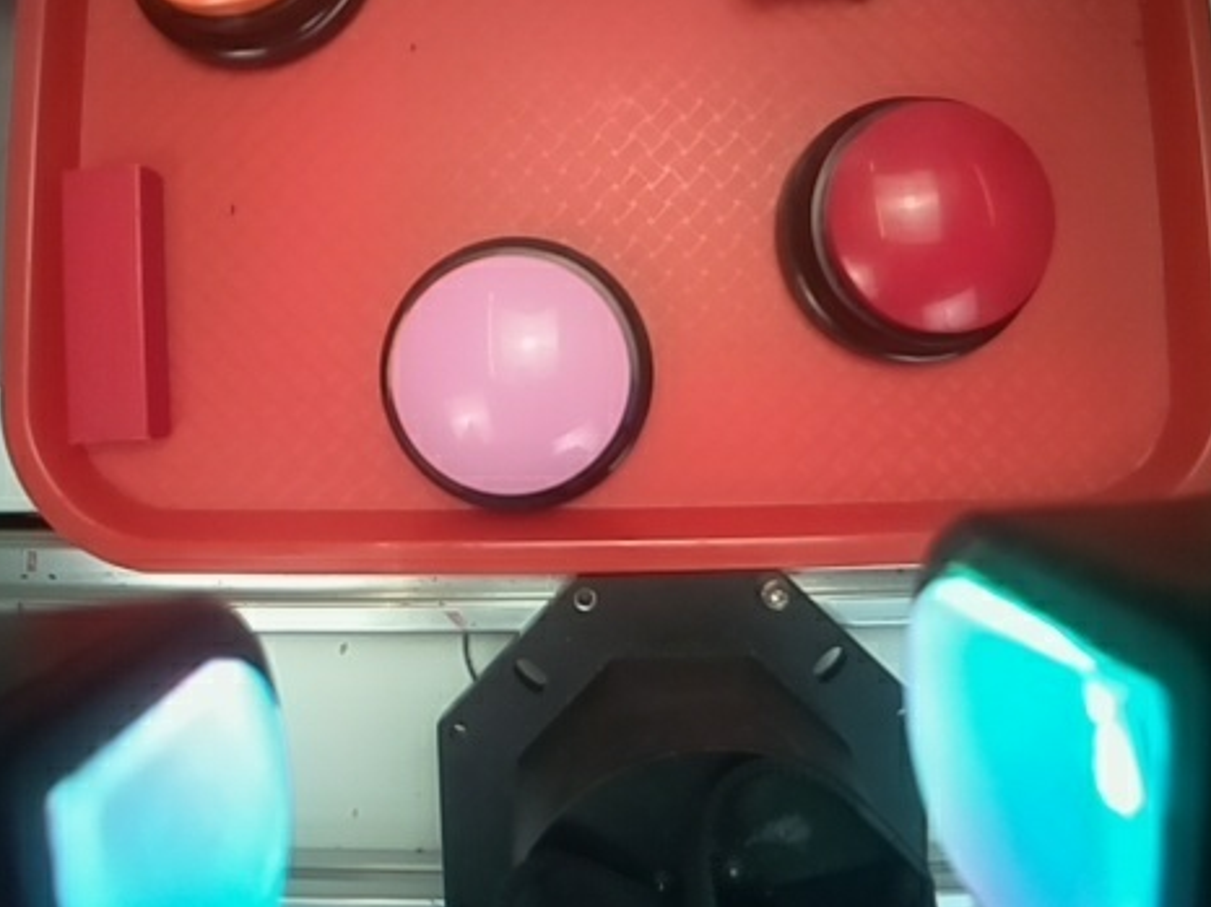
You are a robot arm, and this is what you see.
Prompt: If the robot clears objects from left to right in the image, which does it pick first, the pink button at pixel 515,372 or the red block at pixel 118,302?
Response: the red block

Prompt: If a cursor that belongs on the red block at pixel 118,302 sat on the pink button at pixel 515,372 instead, which way would it be off, left or right?
Response: right

